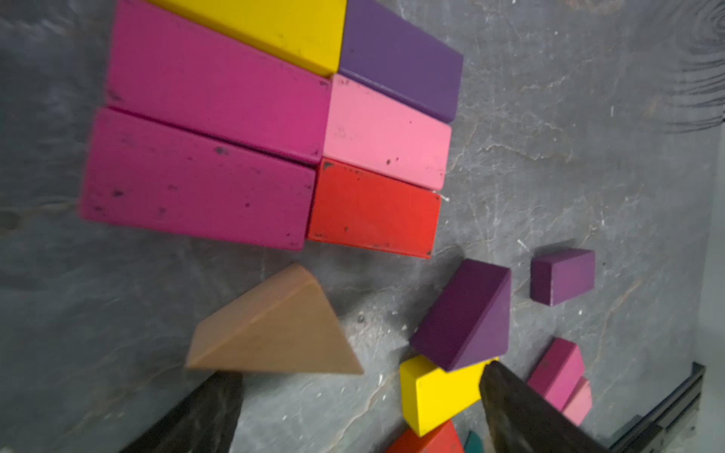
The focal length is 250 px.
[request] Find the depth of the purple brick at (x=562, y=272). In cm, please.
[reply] 18 cm
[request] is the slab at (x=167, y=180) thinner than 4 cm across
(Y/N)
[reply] Y
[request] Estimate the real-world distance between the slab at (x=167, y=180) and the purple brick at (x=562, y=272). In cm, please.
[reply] 23 cm
